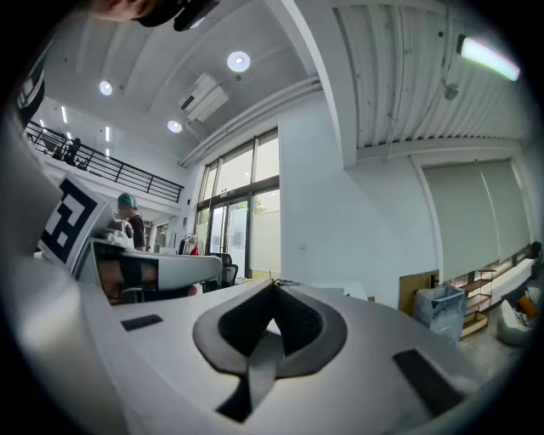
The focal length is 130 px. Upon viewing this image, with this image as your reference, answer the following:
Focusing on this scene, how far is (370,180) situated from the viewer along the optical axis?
1614 mm

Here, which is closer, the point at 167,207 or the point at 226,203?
the point at 226,203

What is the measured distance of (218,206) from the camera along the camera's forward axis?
3.83 meters

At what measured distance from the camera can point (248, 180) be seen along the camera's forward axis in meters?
3.44

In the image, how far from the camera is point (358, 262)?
4.806ft

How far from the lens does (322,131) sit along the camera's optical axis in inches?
87.93

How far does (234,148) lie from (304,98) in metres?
2.88

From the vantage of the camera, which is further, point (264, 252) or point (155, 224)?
point (155, 224)

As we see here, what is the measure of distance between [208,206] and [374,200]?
445.4cm

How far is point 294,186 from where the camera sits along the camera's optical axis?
2.27 metres

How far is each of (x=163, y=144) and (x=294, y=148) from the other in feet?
19.05

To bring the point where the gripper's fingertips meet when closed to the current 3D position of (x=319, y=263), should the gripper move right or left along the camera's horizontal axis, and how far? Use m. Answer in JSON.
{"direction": "right", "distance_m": 0.690}

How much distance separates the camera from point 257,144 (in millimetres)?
3671

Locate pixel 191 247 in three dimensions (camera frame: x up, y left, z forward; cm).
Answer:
(-95.8, 231.4, 327.4)

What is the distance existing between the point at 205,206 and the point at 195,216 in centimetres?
70.6

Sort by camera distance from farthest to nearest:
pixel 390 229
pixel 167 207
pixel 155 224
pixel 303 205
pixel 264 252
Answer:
pixel 155 224 → pixel 167 207 → pixel 264 252 → pixel 303 205 → pixel 390 229

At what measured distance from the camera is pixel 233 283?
64.29 inches

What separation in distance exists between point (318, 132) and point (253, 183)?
1911 millimetres

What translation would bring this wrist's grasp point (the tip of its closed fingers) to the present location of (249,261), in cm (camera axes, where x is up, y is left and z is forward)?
(-98.8, 49.6, 261.4)

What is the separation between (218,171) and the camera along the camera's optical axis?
4403mm

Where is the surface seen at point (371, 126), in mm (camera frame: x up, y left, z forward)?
(1195, -1336, 1268)

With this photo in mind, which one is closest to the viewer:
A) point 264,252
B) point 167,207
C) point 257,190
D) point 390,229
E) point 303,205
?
point 390,229

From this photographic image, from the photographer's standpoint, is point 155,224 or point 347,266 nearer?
point 347,266

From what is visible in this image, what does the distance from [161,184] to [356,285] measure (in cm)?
681.8

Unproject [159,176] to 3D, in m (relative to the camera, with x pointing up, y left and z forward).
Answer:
(1.615, 4.770, 4.270)

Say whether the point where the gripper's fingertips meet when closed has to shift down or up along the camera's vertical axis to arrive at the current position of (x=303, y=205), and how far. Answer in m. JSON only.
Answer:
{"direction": "up", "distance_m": 0.206}

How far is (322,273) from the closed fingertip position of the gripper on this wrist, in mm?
1898
